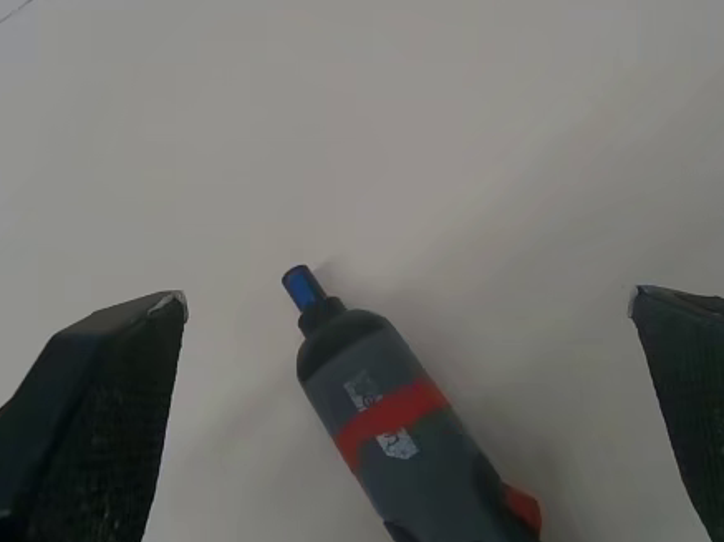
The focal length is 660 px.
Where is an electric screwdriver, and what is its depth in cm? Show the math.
Pixel: (464, 526)
Edges: (373, 504), (473, 443)
Size in the image = √((473 - 373)² + (504 - 443)²) = 117 px
True size ≈ 3.0 cm
Depth = focal length · true size / size in the image = 660 · 3.0 / 117 = 16.9 cm
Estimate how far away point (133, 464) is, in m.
0.078
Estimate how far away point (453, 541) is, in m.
0.157
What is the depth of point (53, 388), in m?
0.066
